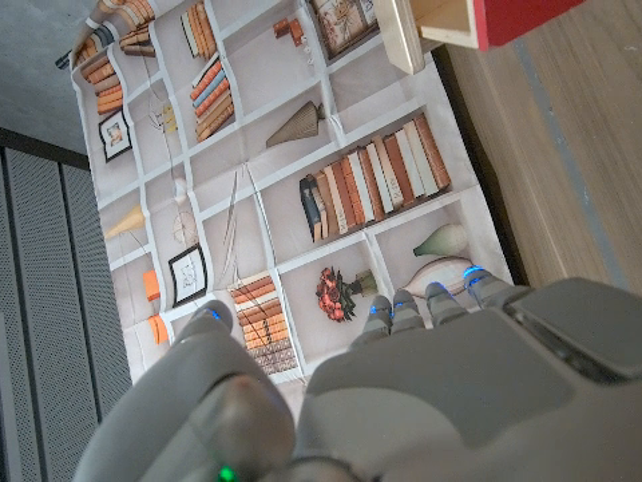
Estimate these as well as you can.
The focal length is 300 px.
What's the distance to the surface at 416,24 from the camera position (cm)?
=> 19
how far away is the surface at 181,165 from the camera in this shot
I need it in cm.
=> 71
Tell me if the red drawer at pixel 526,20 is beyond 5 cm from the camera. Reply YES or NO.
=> YES
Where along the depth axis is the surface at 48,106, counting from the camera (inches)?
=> 49
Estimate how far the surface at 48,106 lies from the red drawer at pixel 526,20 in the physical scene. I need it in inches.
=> 67
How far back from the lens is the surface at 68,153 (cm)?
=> 149
